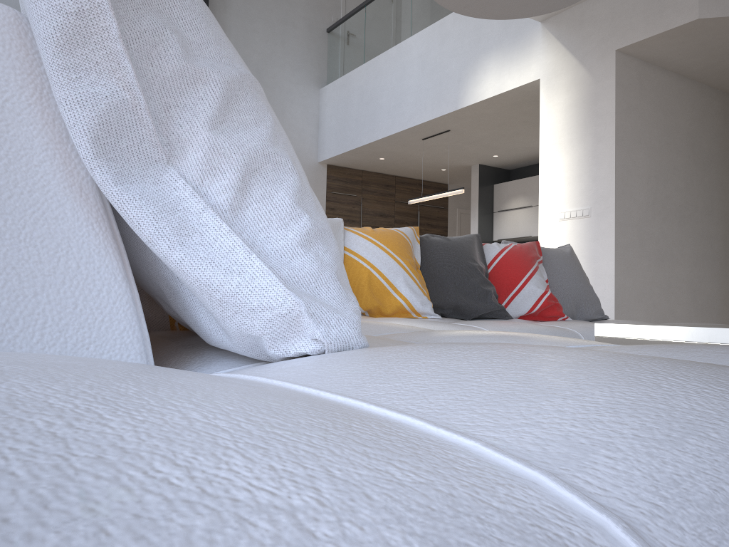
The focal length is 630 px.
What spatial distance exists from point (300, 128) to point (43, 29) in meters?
8.50

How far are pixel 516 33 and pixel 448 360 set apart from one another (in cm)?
595

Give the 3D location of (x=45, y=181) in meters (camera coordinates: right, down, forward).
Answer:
(-0.27, -0.08, 0.53)

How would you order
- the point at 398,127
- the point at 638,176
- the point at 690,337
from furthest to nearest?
the point at 398,127
the point at 638,176
the point at 690,337

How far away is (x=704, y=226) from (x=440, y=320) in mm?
4041

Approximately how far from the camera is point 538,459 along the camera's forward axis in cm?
22

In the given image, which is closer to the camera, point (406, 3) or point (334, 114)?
point (406, 3)

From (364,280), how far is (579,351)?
1.98m

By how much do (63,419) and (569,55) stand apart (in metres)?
5.66

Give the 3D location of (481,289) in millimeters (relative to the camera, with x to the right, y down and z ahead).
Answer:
(498, 68, 2683)

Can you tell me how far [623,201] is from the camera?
15.9 ft

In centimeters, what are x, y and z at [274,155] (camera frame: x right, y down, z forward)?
(-9, -11, 61)

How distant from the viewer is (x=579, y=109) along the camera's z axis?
5.11 metres

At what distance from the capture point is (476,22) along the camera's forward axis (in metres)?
6.22

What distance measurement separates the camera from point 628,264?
4.85 meters

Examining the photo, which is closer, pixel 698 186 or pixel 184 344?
pixel 184 344

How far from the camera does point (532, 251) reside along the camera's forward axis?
3.06 meters

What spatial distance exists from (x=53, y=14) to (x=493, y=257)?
102 inches

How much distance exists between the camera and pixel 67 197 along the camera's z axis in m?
0.54

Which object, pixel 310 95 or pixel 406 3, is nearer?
pixel 406 3

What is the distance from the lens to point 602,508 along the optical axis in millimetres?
186

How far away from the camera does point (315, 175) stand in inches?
349

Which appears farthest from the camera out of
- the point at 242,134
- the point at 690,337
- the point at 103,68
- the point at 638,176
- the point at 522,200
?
the point at 522,200
